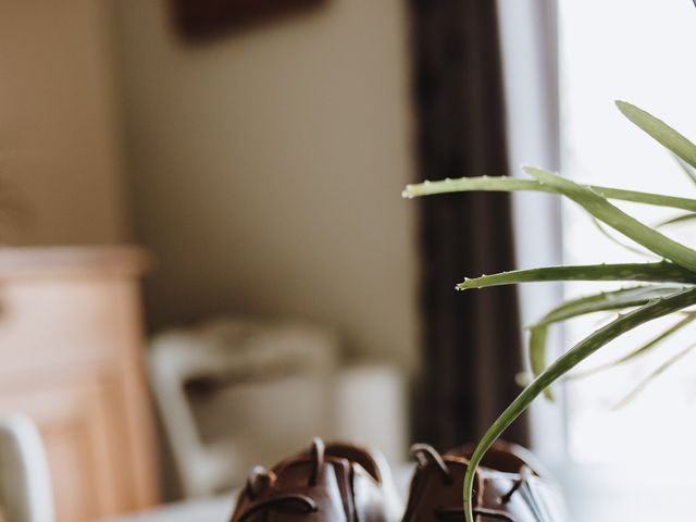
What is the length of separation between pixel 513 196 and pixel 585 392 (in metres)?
0.50

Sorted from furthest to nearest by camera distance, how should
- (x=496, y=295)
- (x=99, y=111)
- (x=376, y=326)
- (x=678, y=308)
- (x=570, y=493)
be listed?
(x=99, y=111), (x=376, y=326), (x=496, y=295), (x=570, y=493), (x=678, y=308)

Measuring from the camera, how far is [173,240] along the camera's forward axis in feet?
7.94

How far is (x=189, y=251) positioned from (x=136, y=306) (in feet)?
2.35

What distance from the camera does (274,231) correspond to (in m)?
2.19

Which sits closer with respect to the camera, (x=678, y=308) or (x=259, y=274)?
(x=678, y=308)

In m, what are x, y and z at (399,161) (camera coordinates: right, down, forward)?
(0.13, -0.25, 1.93)

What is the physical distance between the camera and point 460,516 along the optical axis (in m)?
0.38

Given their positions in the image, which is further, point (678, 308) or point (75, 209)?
point (75, 209)

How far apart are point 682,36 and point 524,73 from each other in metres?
0.32

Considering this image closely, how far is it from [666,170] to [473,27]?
51cm

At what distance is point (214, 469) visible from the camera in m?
1.64

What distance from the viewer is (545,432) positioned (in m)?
1.69

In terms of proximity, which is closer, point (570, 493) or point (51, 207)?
point (570, 493)

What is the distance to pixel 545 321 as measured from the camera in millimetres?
422

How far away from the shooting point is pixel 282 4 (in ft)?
6.81

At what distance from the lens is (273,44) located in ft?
7.04

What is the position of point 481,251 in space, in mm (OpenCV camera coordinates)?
(297, -21, 1688)

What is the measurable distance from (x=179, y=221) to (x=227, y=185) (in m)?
0.23

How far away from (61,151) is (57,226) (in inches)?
9.0

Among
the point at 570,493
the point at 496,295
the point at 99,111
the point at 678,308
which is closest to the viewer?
the point at 678,308

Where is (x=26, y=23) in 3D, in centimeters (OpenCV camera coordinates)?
(-92, -68, 215)

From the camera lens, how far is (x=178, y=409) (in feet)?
5.21
